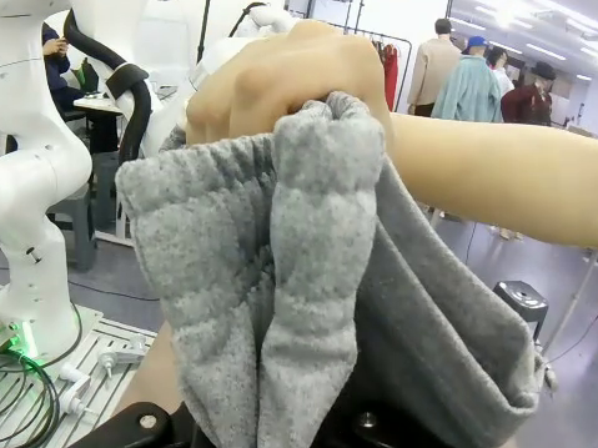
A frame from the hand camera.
How far away does point (x=361, y=23) sit from the point where this was shot? approx. 429 cm
Relative to point (x=68, y=200), how far back does point (x=174, y=60) sit? approx. 37 cm
Is point (x=53, y=146) more distant from the camera than 34 cm? True or false? true
Which has more distance from the camera: point (x=391, y=36) or point (x=548, y=374)? point (x=391, y=36)
